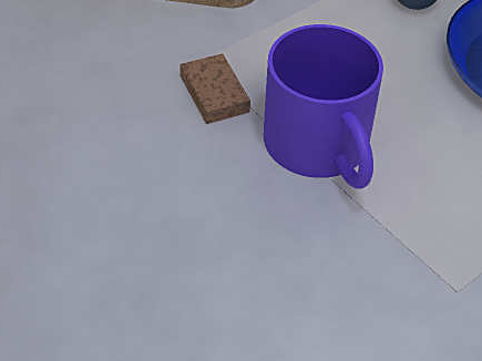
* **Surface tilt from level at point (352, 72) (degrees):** 90°
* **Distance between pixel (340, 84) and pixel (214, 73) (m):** 0.095 m
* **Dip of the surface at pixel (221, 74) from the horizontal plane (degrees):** 0°
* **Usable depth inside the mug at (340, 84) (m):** 0.072 m
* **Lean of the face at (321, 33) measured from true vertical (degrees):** 0°
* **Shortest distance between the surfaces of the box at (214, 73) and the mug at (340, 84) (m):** 0.015 m
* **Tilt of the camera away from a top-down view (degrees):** 41°
